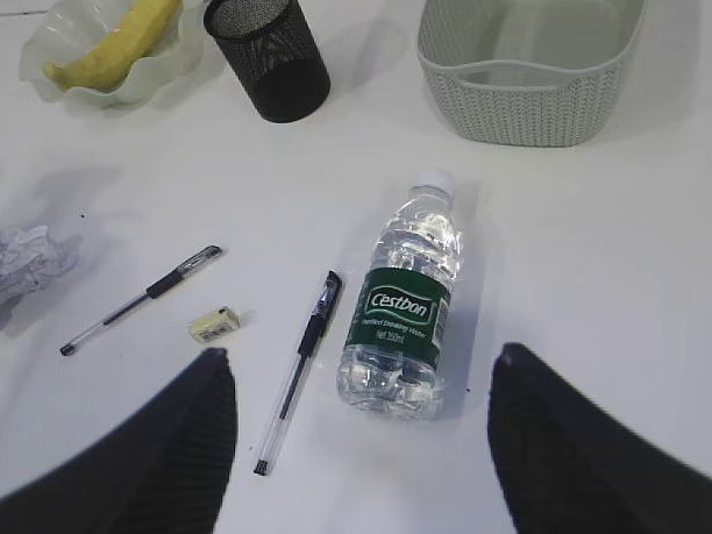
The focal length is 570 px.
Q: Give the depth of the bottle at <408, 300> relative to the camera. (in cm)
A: Depth: 35.2 centimetres.
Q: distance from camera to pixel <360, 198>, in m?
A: 0.475 metres.
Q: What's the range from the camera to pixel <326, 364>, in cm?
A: It's roughly 41.0 centimetres from the lens.
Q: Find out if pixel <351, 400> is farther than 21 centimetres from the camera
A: Yes.
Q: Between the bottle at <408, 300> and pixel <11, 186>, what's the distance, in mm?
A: Roughly 492 millimetres.
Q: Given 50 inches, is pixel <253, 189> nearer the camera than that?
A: Yes.
